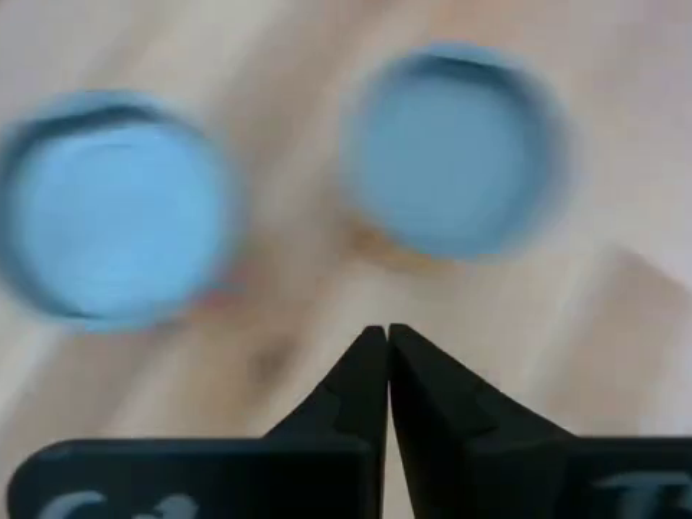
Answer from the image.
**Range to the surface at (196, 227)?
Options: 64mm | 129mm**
129mm

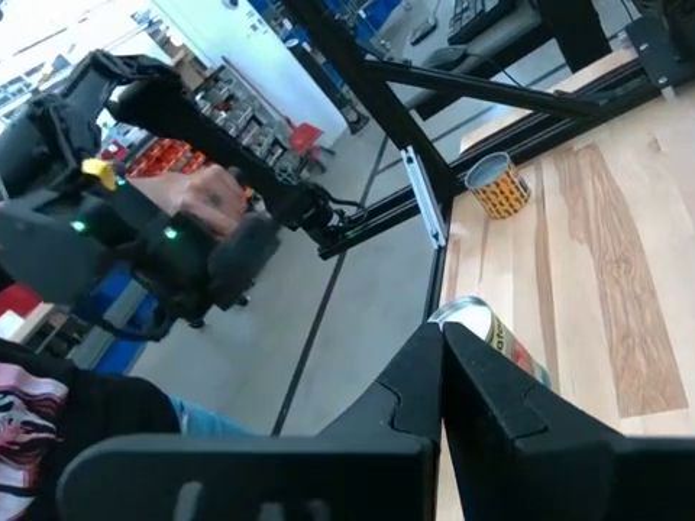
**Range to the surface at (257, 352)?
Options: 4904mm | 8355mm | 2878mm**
2878mm

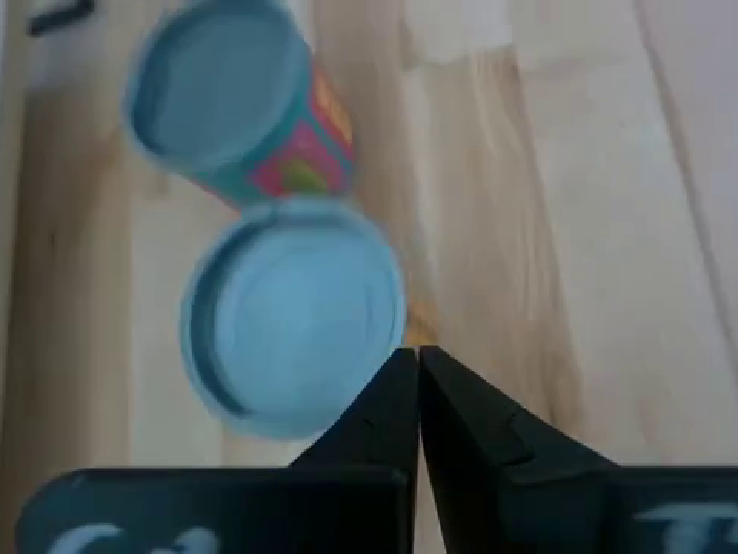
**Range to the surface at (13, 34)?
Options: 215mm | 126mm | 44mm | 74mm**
215mm

